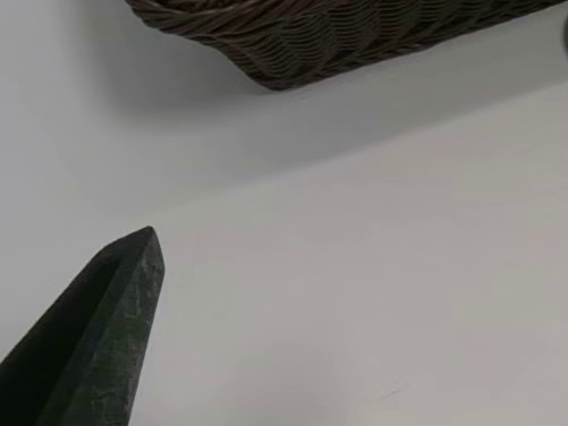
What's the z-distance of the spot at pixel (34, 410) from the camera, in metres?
0.088 metres
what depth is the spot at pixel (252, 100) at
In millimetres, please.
407 millimetres
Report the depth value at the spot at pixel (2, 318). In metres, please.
0.380 metres
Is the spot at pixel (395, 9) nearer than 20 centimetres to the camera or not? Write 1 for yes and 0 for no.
0
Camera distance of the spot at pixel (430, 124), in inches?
14.7 inches
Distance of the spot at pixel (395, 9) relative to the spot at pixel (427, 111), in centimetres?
5.8 centimetres
